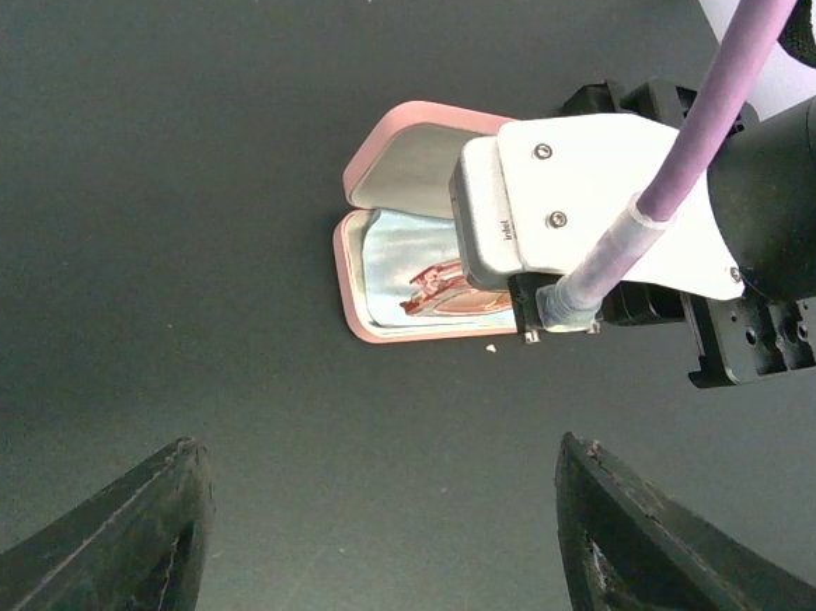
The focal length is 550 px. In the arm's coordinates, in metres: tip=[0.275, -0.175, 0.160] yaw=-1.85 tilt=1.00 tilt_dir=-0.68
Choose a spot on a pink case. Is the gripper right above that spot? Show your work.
Pink case: pixel (400, 170)
Spot straight below the gripper: (190, 503)
Gap right in the image ≈ 0.065 m
Gap up in the image ≈ 0.152 m
Image right, in the arm's axes = (cos(yaw), sin(yaw)) = (cos(-1.85), sin(-1.85)) = (-0.276, -0.961)
Image up, in the arm's axes = (-sin(yaw), cos(yaw)) = (0.961, -0.276)
Move = gap right × image right + gap up × image up = 0.065 × (-0.276, -0.961) + 0.152 × (0.961, -0.276) = (0.128, -0.104) m
Goal = tip + move = (0.275, -0.175) + (0.128, -0.104) = (0.403, -0.279) m
Distance to move = √(0.128² + (-0.104)²) = 0.165 m
Lined up (within 0.02 m)? 0.165 ≥ 0.02, so no
